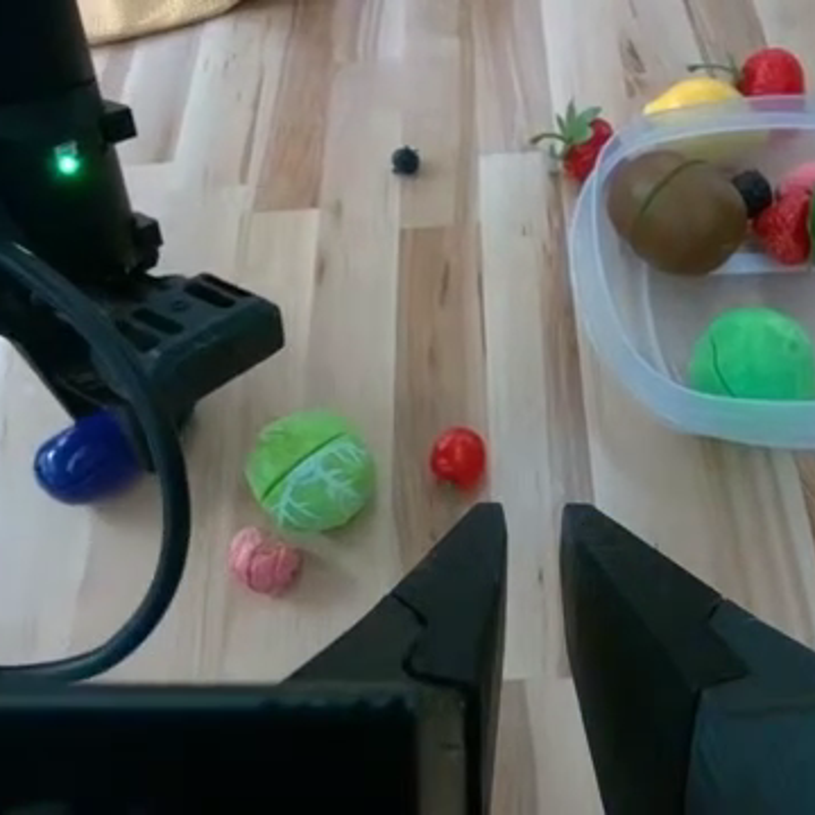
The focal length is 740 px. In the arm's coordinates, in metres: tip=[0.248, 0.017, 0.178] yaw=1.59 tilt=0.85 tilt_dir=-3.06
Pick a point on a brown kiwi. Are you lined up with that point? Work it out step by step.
Brown kiwi: pixel (682, 211)
Going straight down, the gripper lands at: (549, 706)
Offset right in the picture ≈ 0.071 m
Offset up in the picture ≈ 0.205 m
Picture right, in the arm's axes = (cos(yaw), sin(yaw)) = (cos(1.59), sin(1.59)) = (-0.019, 1.000)
Picture up, in the arm's axes = (-sin(yaw), cos(yaw)) = (-1.000, -0.019)
Move = offset right * picture right + offset up * picture up = 0.071 * (-0.019, 1.000) + 0.205 * (-1.000, -0.019) = (-0.206, 0.067) m
New position = tip + move = (0.248, 0.017) + (-0.206, 0.067) = (0.042, 0.084) m
Length of the move = sqrt((-0.206)^2 + 0.067^2) = 0.217 m
Lined up (within 0.02 m)? 0.217 >= 0.02, so no
